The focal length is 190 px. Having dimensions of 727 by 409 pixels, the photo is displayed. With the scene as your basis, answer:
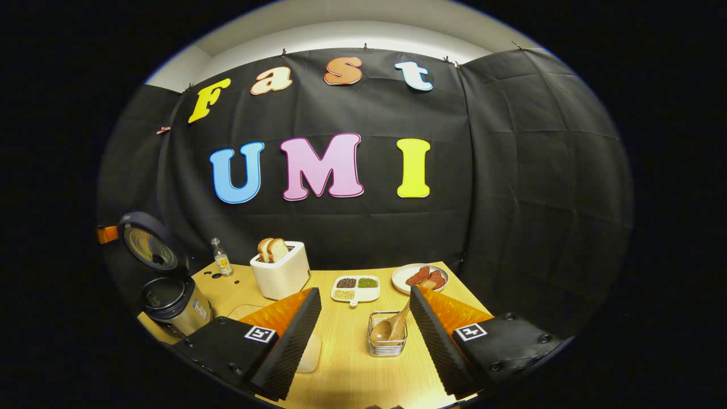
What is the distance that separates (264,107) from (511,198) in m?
1.352

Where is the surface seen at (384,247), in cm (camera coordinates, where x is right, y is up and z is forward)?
(9.7, -21.3, 86.6)

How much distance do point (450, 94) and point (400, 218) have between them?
2.983 feet

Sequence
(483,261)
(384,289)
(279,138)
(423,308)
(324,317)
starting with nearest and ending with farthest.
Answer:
(423,308)
(324,317)
(384,289)
(279,138)
(483,261)

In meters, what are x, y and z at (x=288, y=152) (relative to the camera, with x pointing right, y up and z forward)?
(-0.345, 0.287, 0.735)

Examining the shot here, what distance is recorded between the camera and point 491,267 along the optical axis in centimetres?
78.2

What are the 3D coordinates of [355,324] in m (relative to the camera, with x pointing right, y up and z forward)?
(-0.026, -0.358, 0.402)

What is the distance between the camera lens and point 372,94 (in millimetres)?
743

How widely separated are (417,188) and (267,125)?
813mm

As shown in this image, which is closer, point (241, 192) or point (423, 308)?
point (423, 308)

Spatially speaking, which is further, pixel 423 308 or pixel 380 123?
pixel 380 123

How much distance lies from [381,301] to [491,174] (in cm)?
88.1

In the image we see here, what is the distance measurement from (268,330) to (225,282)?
810 mm

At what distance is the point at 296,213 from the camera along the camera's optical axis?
2.588 ft

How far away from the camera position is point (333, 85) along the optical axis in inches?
27.83

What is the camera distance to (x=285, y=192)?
2.498ft

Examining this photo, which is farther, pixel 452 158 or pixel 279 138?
pixel 452 158

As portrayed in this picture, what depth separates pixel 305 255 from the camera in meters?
0.654

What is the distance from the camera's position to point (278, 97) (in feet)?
2.221

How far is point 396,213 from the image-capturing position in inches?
33.46

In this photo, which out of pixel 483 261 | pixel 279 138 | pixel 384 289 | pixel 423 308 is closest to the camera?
pixel 423 308

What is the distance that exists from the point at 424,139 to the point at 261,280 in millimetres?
967

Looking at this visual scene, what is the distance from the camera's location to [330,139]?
29.67 inches
